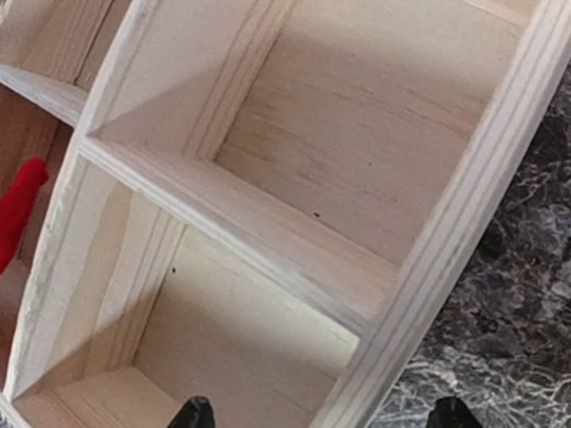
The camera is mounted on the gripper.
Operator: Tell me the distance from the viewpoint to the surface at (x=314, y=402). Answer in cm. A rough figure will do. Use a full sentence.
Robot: Along the camera's viewing axis, the surface at (x=314, y=402) is 13 centimeters out.
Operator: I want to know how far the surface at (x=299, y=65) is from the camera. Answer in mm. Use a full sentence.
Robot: The distance between the lens and the surface at (x=299, y=65) is 135 millimeters.
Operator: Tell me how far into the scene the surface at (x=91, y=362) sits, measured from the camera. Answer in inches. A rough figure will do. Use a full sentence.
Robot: The range from the camera to the surface at (x=91, y=362) is 5 inches.
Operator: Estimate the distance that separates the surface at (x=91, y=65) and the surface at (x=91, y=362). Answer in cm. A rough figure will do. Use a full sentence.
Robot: Going straight from the surface at (x=91, y=65) to the surface at (x=91, y=362) covers 11 centimeters.
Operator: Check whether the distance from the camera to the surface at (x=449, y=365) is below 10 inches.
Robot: yes
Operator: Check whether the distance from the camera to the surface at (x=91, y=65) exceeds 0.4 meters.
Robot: no
